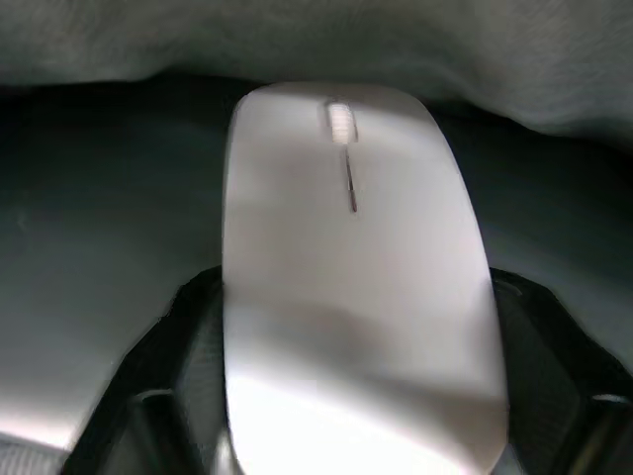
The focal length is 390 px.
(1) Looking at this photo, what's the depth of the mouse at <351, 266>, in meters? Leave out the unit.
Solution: 0.082
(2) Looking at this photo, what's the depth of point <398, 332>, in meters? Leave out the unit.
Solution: 0.076
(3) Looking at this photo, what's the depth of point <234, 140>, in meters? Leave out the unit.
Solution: 0.104
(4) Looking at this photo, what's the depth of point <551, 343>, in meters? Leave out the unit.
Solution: 0.065
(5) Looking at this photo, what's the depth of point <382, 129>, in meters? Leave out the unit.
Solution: 0.103
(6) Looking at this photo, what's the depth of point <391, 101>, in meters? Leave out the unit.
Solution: 0.114
